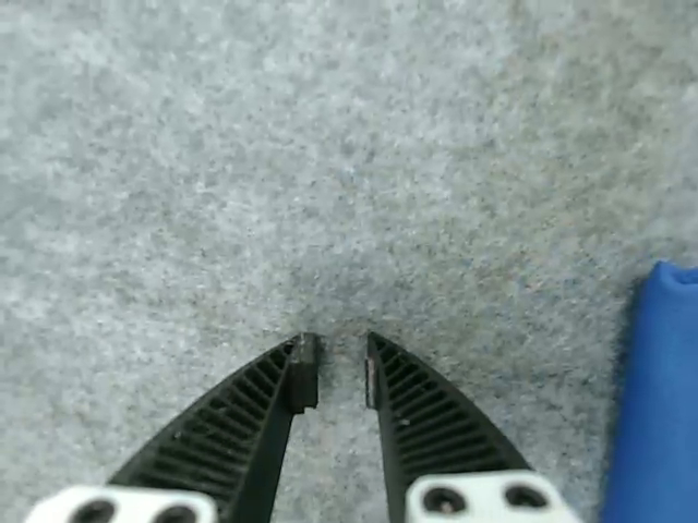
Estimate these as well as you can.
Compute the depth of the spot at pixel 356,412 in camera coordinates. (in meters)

Maybe 0.126 m.

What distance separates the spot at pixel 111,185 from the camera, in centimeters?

Around 11.3 cm.

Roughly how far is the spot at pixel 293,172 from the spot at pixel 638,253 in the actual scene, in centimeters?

The distance is about 8.1 cm.

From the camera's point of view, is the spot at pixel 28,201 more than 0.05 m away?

yep

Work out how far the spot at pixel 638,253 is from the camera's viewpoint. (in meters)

Roughly 0.115 m.

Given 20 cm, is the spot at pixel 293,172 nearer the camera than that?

yep

